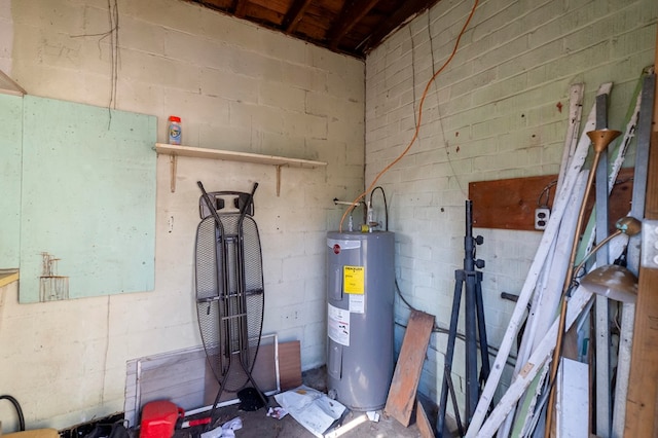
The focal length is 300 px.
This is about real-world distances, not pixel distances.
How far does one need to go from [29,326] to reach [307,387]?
1.77 m

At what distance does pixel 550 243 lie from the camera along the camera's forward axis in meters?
1.33

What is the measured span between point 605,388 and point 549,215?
0.72m

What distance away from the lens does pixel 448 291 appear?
196 cm

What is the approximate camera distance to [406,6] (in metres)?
2.20

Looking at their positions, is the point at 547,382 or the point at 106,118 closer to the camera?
the point at 547,382

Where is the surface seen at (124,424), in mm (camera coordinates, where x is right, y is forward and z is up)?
(-1242, 1811, -1248)

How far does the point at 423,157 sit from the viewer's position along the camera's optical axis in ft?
6.97

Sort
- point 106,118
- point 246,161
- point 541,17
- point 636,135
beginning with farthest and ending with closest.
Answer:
point 246,161 > point 106,118 > point 541,17 > point 636,135

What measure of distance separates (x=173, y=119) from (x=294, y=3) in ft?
3.97

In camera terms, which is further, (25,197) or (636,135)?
(25,197)

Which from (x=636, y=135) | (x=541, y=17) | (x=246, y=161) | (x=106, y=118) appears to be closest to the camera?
(x=636, y=135)

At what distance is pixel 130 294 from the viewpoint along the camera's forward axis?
1886mm

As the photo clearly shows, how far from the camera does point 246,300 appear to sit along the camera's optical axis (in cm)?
214

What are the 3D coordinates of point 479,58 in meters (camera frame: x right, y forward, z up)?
(0.90, 1.77, 0.96)

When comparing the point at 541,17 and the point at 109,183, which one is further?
the point at 109,183

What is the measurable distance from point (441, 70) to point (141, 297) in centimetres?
248

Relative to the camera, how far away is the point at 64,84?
1717 millimetres

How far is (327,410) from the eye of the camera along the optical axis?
1.97 metres

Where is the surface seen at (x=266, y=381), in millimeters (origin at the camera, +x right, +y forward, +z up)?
(-465, 2225, -1218)

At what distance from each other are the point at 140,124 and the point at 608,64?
8.11 feet

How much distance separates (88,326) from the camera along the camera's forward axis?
1789 mm

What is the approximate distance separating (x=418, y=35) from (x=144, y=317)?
2736 millimetres
